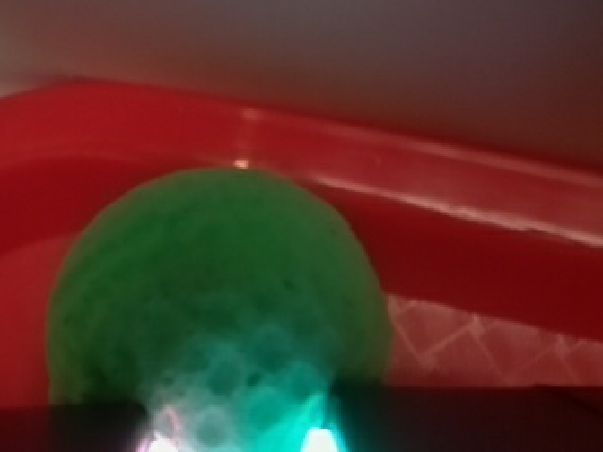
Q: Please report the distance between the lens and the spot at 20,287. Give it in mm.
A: 87 mm
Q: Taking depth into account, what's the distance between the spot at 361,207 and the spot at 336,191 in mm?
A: 4 mm
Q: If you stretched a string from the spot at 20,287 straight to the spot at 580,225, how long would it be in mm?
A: 79 mm
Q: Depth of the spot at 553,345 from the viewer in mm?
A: 86 mm
